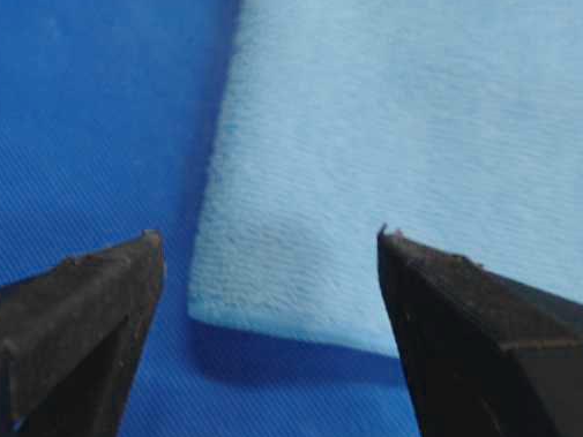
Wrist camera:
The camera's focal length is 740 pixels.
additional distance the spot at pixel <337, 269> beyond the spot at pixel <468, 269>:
5 centimetres
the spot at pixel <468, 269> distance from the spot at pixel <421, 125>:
8 centimetres
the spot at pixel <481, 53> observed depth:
21 centimetres
